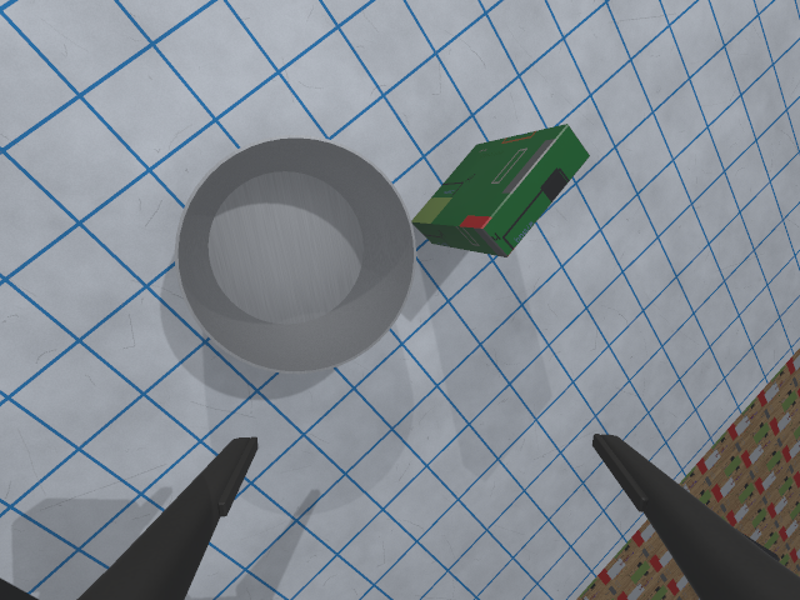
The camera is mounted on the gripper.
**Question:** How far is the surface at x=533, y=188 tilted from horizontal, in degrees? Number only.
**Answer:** 0

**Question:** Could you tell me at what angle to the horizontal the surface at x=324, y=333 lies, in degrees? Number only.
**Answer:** 72

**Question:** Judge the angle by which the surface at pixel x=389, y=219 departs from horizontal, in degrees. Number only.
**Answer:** 80

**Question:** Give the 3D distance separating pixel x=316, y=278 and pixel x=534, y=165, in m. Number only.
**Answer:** 0.155

